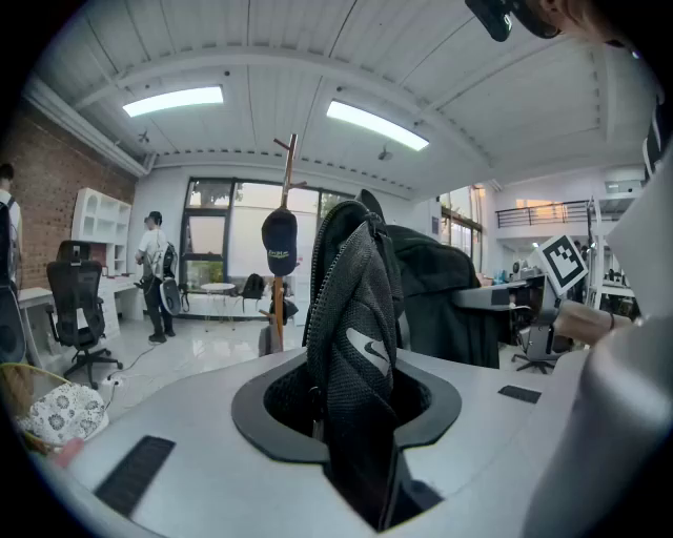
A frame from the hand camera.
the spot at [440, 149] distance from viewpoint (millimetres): 1830
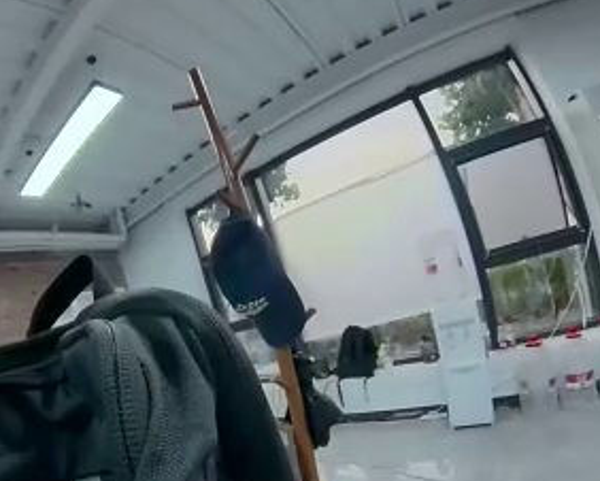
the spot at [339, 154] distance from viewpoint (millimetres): 3186
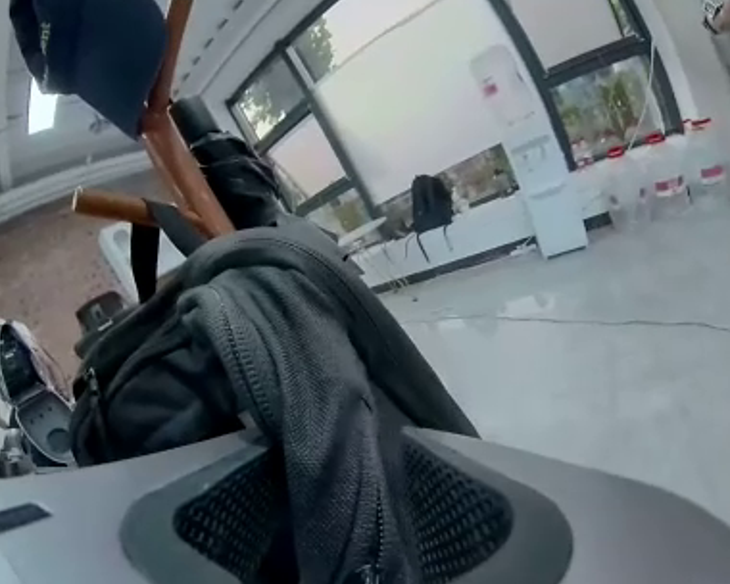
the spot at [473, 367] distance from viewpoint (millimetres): 1243
